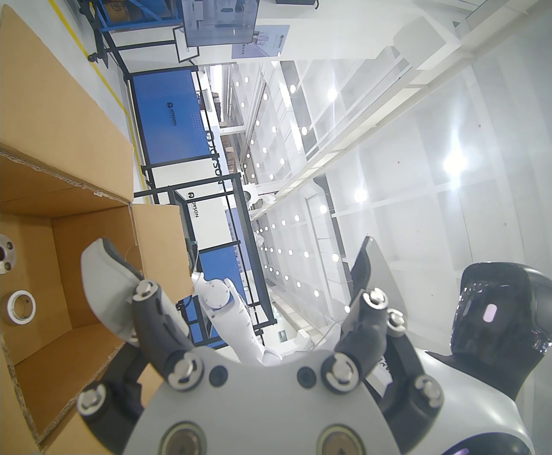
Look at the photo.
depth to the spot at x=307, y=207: 591.5 cm
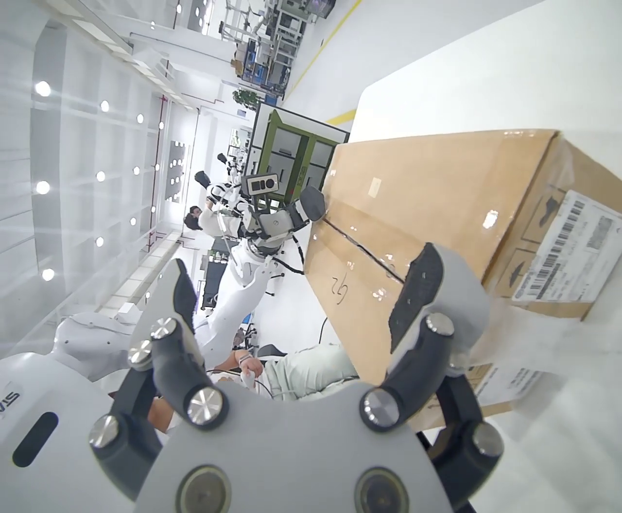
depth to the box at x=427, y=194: 18.3 cm
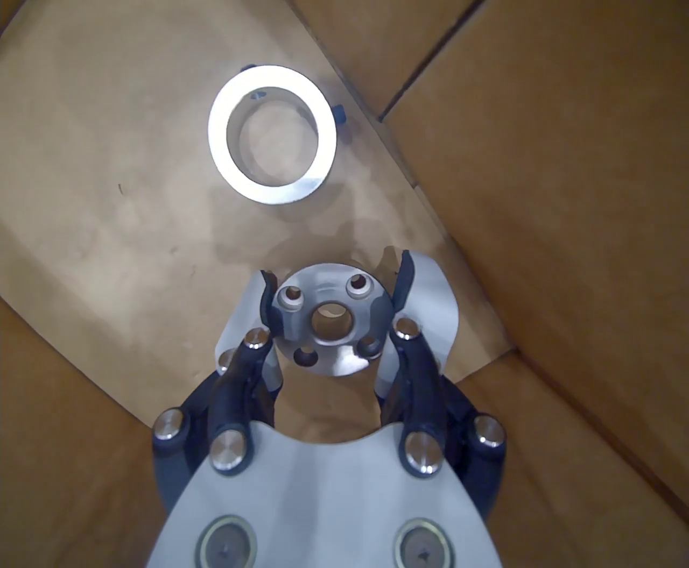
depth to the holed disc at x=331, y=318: 12.3 cm
